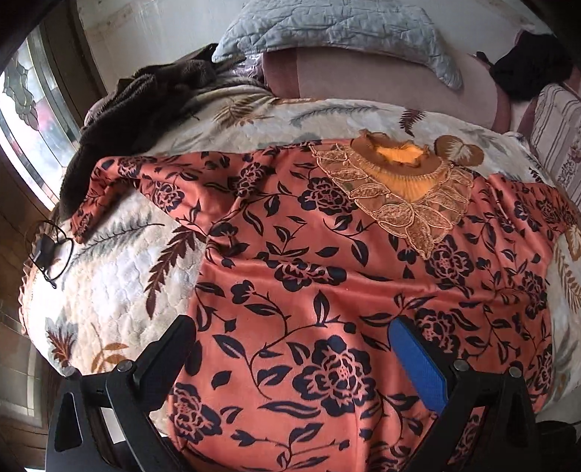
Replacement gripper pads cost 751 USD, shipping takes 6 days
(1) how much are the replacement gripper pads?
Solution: The replacement gripper pads cost 751 USD.
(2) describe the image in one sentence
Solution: A reddish-orange garment with a dark floral print and a lacy tan collar is spread out on a bed with leaf-print bedding, with black gripper fingers in the foreground.
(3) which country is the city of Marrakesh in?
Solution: Morocco
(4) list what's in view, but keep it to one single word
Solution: Bedding
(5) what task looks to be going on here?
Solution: handling a garment laid out on a bed
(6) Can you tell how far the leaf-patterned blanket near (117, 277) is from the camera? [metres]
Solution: I'd say 0.21 m.
